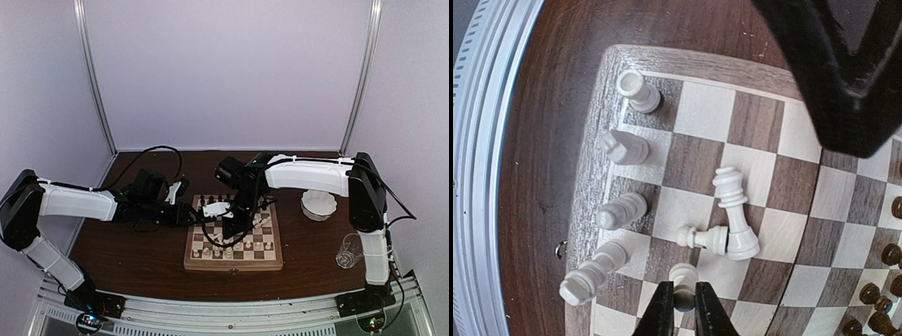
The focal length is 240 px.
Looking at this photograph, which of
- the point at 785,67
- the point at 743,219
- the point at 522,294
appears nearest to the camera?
the point at 743,219

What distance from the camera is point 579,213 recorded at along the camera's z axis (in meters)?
0.138

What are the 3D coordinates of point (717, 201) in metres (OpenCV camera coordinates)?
(0.020, 0.019, 0.129)

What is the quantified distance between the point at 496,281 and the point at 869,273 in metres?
0.331

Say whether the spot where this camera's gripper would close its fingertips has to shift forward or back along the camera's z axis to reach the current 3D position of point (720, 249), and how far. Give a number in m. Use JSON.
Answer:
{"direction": "forward", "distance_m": 0.022}

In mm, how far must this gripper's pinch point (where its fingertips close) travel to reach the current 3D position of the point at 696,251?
40

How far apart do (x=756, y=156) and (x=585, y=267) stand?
0.106 m

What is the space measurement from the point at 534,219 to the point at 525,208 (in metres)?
0.013

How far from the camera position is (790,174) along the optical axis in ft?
0.409

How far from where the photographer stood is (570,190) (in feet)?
0.537

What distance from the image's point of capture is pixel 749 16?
15.0cm

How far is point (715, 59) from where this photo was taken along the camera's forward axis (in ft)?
0.421

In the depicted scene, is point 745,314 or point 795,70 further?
point 745,314

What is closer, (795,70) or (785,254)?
(795,70)

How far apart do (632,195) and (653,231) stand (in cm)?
2.5

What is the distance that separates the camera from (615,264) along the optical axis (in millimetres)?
122

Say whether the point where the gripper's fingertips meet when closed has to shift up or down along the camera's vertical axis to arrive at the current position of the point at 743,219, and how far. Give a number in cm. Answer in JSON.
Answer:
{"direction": "up", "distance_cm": 2.7}

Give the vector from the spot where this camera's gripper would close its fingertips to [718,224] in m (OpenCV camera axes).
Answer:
(0.020, -0.022, 0.037)

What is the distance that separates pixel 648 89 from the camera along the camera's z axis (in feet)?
0.375

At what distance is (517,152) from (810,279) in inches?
9.40

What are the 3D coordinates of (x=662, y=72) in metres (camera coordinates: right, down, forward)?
(-0.011, -0.055, 0.132)

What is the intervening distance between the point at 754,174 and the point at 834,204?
0.183ft

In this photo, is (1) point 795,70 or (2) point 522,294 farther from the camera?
(2) point 522,294

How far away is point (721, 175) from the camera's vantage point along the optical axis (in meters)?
0.119

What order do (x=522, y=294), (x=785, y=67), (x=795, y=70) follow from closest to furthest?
(x=795, y=70) → (x=785, y=67) → (x=522, y=294)

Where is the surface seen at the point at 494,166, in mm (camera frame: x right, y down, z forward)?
(-171, 0, 172)

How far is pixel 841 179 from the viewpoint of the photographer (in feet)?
0.398
